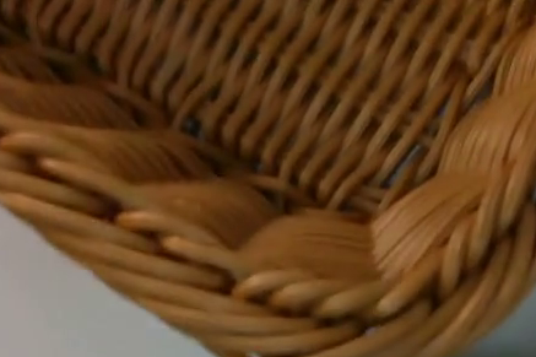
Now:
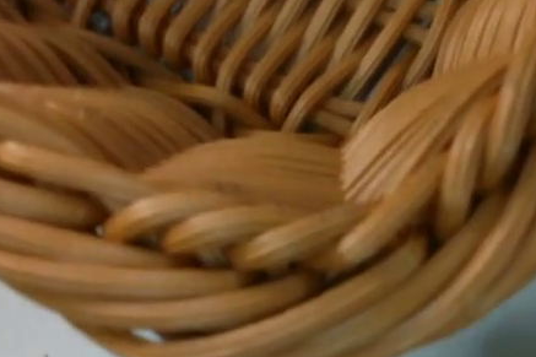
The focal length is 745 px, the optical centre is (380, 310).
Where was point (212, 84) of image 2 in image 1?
[276, 175]
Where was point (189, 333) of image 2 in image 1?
[282, 356]
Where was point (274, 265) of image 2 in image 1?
[336, 315]
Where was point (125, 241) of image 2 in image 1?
[245, 298]
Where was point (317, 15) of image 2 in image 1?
[353, 125]
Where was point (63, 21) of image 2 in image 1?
[166, 126]
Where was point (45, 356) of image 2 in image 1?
out of view
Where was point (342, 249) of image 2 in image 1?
[379, 306]
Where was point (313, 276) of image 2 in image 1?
[360, 322]
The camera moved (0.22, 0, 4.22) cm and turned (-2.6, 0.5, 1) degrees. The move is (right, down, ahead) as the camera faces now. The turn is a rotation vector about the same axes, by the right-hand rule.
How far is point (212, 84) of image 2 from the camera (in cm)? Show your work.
Same point in image 1: (276, 175)
Lens distortion: small
Corrected for the turn = (276, 175) rotated by (2.6, -0.5, -1) degrees = (266, 141)
Disparity in y = 141 - 84 = 57 px
Pixels from centre = 141 - 310 = -169 px
Depth = (focal length × move down - pixels from centre × move ahead) / disparity = (745 × 0 - (-169) × 4.22) / 57 = (0 - (-713.18)) / 57 = 713.18 / 57 = 12.5 cm
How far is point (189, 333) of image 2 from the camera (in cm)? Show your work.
Same point in image 1: (282, 356)
Lens distortion: small
Corrected for the turn = (282, 356) rotated by (2.6, -0.5, -1) degrees = (276, 324)
Disparity in x = 276 - 189 = 87 px
Pixels from centre = 276 - 380 = -104 px
Depth = (focal length × move right - pixels from centre × move ahead) / disparity = (745 × 0.22 - (-104) × 4.22) / 87 = (163.9 - (-438.88)) / 87 = 602.78 / 87 = 6.9 cm
